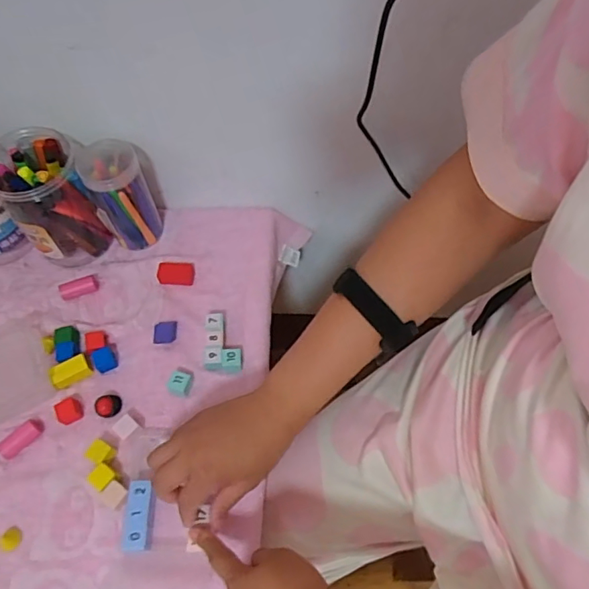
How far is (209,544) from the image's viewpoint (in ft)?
1.49

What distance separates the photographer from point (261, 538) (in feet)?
1.68

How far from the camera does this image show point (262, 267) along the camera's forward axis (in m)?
0.65

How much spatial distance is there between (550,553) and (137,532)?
1.170 ft

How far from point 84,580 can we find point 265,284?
0.36 meters

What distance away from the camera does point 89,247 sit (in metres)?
0.68

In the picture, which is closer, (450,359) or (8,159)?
(450,359)

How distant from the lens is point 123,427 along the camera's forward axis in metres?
0.54

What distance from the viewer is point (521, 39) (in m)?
0.32

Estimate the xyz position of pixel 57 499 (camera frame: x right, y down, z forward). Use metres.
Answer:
(-0.246, 0.212, 0.530)

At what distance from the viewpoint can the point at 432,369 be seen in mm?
496

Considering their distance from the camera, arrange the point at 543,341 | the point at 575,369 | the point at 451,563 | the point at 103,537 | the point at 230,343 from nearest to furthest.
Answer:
1. the point at 575,369
2. the point at 543,341
3. the point at 451,563
4. the point at 103,537
5. the point at 230,343

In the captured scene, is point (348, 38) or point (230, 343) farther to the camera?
point (230, 343)

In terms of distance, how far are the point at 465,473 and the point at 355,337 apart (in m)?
0.15

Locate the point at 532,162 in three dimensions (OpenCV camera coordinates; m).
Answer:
(0.147, -0.081, 0.316)

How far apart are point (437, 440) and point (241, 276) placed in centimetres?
30.8

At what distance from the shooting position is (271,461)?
452mm

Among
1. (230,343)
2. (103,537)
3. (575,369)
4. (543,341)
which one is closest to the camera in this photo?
(575,369)

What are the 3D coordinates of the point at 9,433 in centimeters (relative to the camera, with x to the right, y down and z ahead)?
(-31.4, 15.3, 56.4)

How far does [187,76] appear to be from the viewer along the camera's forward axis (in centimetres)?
52.9

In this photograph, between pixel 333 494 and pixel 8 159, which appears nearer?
pixel 333 494

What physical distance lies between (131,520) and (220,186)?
403 mm

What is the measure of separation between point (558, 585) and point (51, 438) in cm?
49.1
